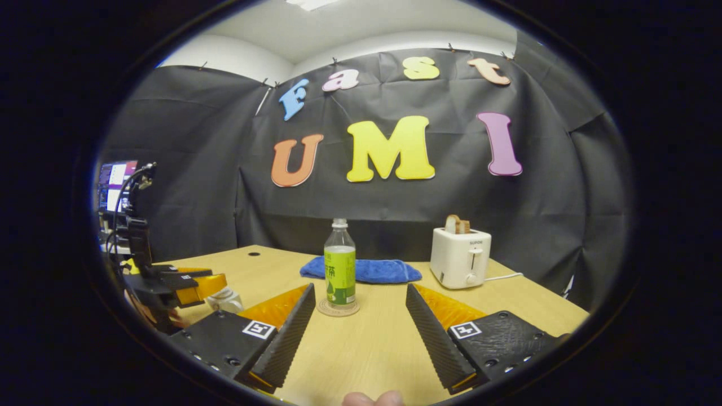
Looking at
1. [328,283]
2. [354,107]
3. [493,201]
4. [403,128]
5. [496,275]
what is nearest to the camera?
[328,283]

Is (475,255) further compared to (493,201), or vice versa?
(493,201)

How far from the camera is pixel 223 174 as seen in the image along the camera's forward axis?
0.882m

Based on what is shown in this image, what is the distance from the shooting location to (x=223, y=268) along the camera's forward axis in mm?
457

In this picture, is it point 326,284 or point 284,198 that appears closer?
point 326,284

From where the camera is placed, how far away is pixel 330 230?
75.5 cm

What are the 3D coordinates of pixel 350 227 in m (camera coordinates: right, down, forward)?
(-0.051, 0.093, 0.727)

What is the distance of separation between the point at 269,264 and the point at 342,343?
487mm

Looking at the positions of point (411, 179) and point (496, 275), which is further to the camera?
point (411, 179)

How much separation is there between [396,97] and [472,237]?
2.584ft

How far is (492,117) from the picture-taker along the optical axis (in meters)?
0.505

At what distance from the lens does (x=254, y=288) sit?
1.192ft

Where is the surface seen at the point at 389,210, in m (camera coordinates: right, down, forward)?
(0.100, 0.014, 0.681)

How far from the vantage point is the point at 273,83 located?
1149mm

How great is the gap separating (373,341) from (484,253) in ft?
1.100

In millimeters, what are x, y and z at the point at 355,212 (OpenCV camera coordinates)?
(-30, 25, 724)

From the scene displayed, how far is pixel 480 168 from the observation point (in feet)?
1.792

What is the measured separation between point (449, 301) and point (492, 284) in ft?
1.439

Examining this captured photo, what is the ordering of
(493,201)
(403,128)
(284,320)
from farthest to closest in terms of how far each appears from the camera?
(403,128) → (493,201) → (284,320)

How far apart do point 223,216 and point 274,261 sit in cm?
59.9

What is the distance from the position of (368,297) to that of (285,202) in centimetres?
66.7

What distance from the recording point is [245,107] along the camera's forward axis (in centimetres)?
98.3

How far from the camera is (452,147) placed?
60.6cm
